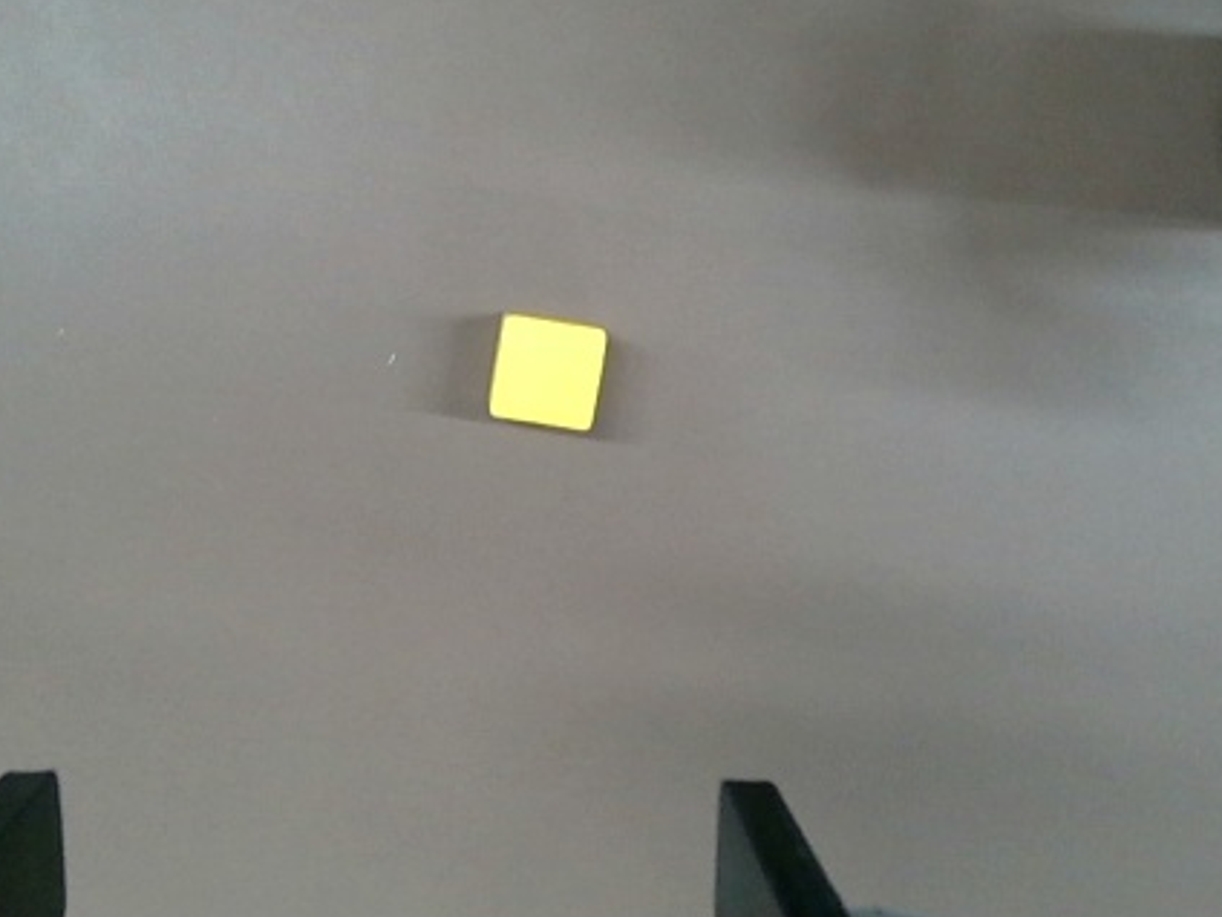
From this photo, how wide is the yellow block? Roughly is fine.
5 centimeters.
